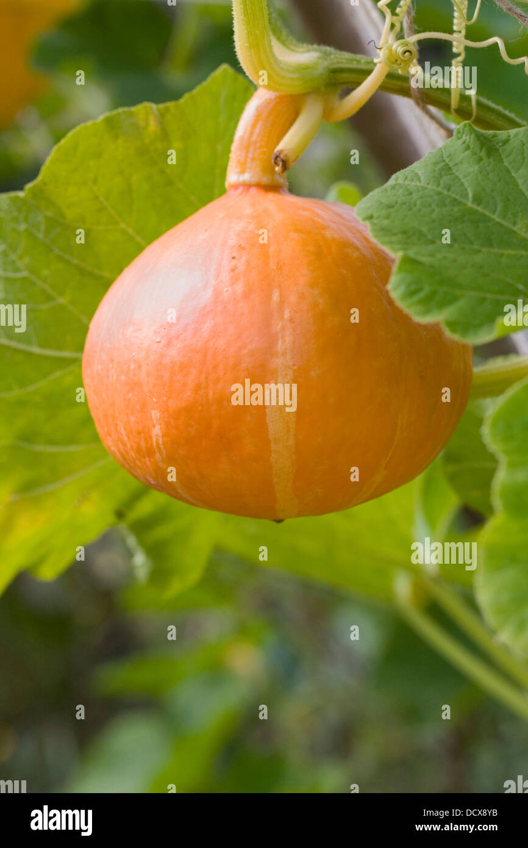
Input: How far away does the orange squash sit from the point where this was shot, in millimetres? Digits only.
Output: 573
Input: Range to the surface at (447, 281), in millimetres? Digits only.
Output: 573
Input: distance from the surface at (350, 390) to the orange squash at (269, 352), in millimetres? Digits only.
Output: 39
